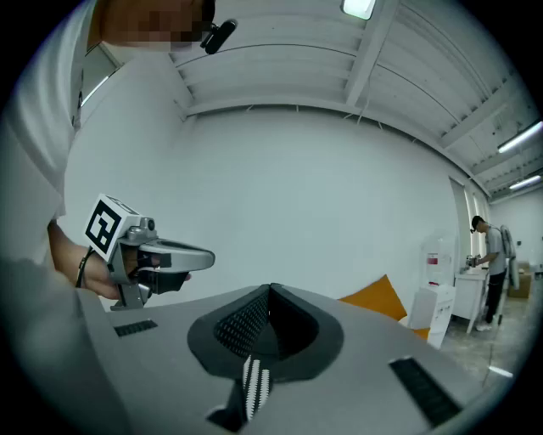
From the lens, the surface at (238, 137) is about 49 in away.
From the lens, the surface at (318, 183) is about 43 in away.
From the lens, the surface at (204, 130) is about 51 in away.
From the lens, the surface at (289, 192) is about 43 in away.
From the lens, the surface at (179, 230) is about 42 in away.
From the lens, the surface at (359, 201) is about 41 in away.
